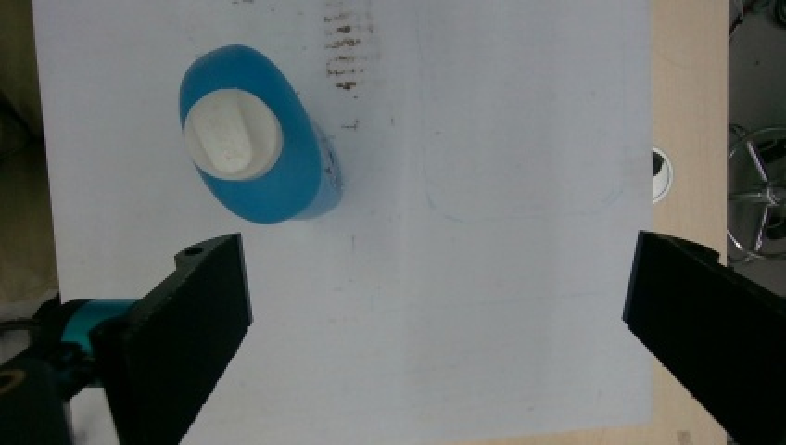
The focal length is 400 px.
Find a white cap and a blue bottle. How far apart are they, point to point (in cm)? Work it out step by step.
White cap: at (232, 134), depth ~ 13.5 cm
Blue bottle: at (260, 152), depth ~ 14.1 cm
Offset across the image ~ 0.9 cm
Depth offset = 14.1 - 13.5 = 0.6 cm
Total distance = sqrt(offset across the image**2 + depth offset**2) = sqrt(0.9**2 + 0.6**2) = 1.1 cm
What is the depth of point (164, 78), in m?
0.32
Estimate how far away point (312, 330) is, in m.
0.33
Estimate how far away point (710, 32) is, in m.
0.37
